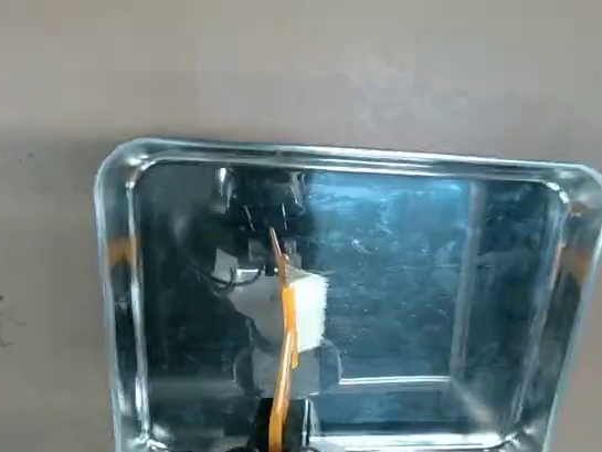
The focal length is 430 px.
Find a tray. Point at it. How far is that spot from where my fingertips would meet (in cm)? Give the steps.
Where the fingertips would meet: pixel (287, 416), depth ≈ 15.6 cm
Tray: pixel (457, 260), depth ≈ 25.3 cm
Ahead = object depth - fingertip depth = 25.3 - 15.6 = 9.7 cm
Right of the fingertips ≈ 9.6 cm
Down from the fingertips ≈ -5.9 cm
Distance = √(ahead² + right² + down²) = √(9.7² + 9.6² + (-5.9)²) = 14.9 cm
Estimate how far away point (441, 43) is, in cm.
22.0
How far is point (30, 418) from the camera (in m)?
0.262
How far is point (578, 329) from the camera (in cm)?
25.1
